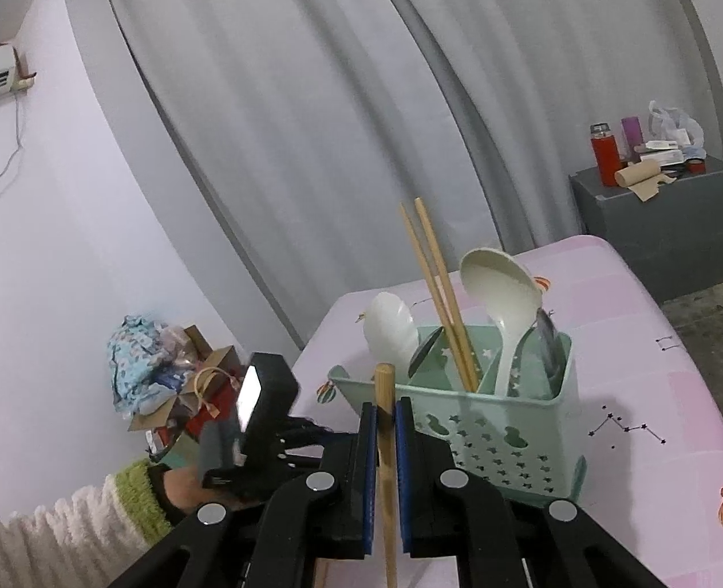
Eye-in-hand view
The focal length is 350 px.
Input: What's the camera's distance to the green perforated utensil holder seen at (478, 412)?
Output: Somewhere near 18.9 cm.
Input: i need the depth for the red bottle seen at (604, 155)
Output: 78.6 cm from the camera.
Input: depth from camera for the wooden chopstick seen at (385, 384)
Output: It's roughly 12.4 cm from the lens.
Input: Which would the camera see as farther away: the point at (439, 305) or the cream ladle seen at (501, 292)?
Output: The point at (439, 305), it's more distant.
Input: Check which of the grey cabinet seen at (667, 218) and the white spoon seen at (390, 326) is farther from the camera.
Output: That's the grey cabinet.
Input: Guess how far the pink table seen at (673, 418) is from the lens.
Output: It's roughly 19.8 cm from the lens.
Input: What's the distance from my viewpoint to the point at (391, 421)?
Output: Depth: 12.0 cm.
